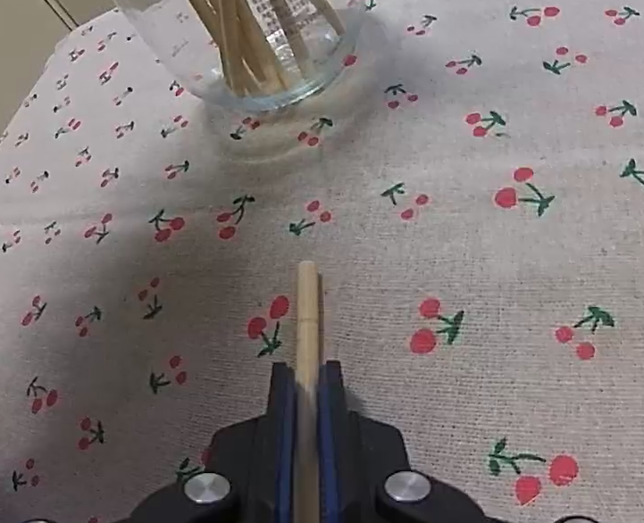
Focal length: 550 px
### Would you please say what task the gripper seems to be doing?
It seems to be moving a thin wooden stick, perhaps to or from the clear container holding similar sticks.

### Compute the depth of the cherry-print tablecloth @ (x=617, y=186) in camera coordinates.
I'd estimate 12.6 cm.

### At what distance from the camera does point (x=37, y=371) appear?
18.0 cm or so.

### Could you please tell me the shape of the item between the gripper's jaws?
Long, thin and straight

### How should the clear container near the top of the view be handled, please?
Grip it gently and keep it upright so its contents don't spill out.

